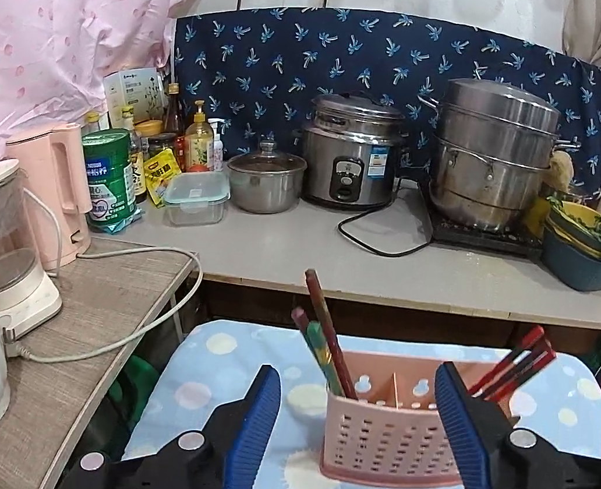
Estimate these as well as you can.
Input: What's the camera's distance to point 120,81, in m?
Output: It's 0.838 m away.
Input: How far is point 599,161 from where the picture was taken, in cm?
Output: Roughly 78.1 cm from the viewpoint.
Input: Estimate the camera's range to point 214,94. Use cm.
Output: Its depth is about 108.8 cm.
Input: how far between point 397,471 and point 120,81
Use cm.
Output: They're about 106.0 cm apart.
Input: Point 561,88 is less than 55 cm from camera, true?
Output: Nope.
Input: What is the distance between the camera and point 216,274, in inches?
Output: 24.1 in.
